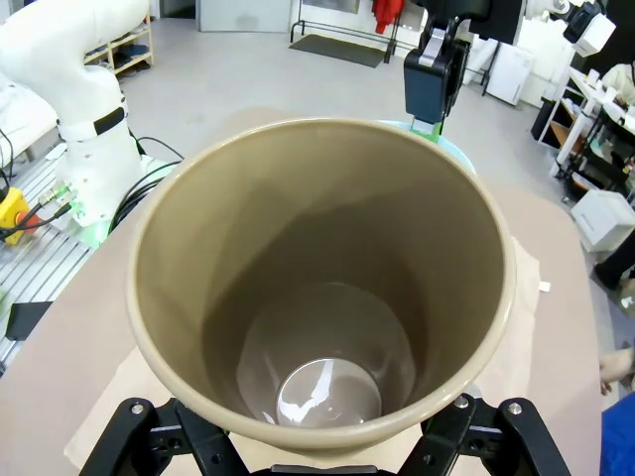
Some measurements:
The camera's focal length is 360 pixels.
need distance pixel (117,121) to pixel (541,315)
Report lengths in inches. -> 25.0 inches.
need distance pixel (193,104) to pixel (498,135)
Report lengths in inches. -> 90.7 inches.
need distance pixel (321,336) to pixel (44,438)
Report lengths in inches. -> 10.9 inches.
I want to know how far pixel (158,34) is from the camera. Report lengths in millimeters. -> 3367 millimeters.
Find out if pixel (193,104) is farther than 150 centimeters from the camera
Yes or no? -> Yes.
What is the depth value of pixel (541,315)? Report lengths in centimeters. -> 36.3 centimeters.
